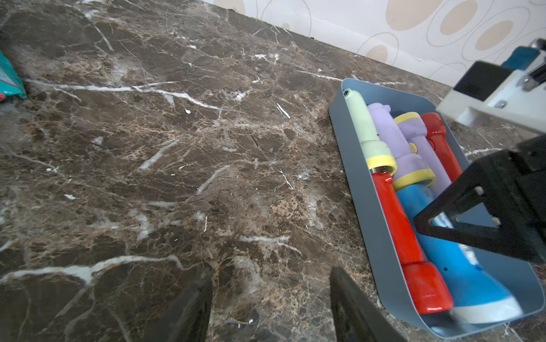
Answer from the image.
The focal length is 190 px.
Operator: how far the blue-grey storage box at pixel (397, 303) from gripper fingers
A rough figure will do.
Robot: Around 138 millimeters
